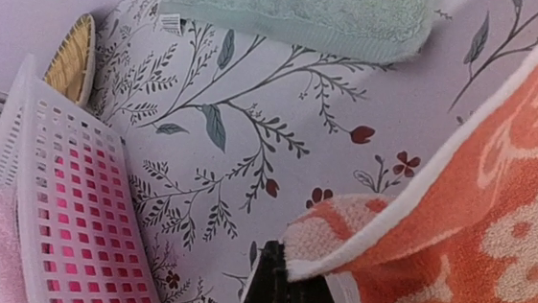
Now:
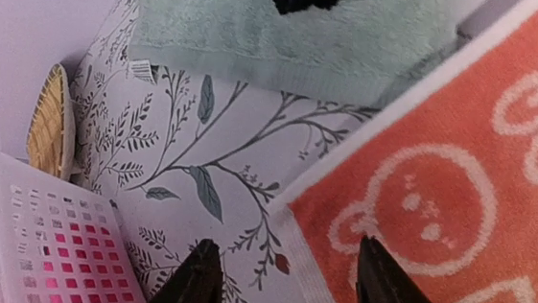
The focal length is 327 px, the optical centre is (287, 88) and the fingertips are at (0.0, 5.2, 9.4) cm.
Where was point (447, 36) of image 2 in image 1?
[427, 12]
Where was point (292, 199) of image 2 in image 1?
[289, 132]
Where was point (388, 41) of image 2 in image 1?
[381, 11]
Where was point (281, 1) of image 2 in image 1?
out of view
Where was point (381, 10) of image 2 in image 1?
out of view
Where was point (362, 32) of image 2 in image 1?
[363, 1]
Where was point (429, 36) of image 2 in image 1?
[413, 10]
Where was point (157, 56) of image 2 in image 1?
[188, 11]
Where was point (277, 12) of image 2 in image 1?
out of view
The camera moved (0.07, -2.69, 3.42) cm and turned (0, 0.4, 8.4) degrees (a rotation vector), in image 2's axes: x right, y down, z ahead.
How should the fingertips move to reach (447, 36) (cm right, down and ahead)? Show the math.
In image 1: (427, 12)
Lens distortion: too large to triangulate
Depth by eye ≈ 11.2 cm
Right of the camera ≈ 6.0 cm
Down from the camera ≈ -1.9 cm
Offset = (right, down, depth) − fingertips = (6.0, -1.9, 11.2) − (0.0, 5.2, 9.4) = (6.0, -7.1, 1.8) cm
Between the fingers? no
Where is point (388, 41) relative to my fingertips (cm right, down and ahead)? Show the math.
In image 1: (381, 11)
Lens distortion: too large to triangulate
Depth by eye ≈ 12.2 cm
Right of the camera = (x − centre x) × depth / focal length = (388 − 287) × 12.2 / 327 = 3.8 cm
Down from the camera = (y − centre y) × depth / focal length = (41 − 88) × 12.2 / 327 = -1.8 cm
Offset = (right, down, depth) − fingertips = (3.8, -1.8, 12.2) − (0.0, 5.2, 9.4) = (3.8, -7.0, 2.8) cm
Between the fingers? no
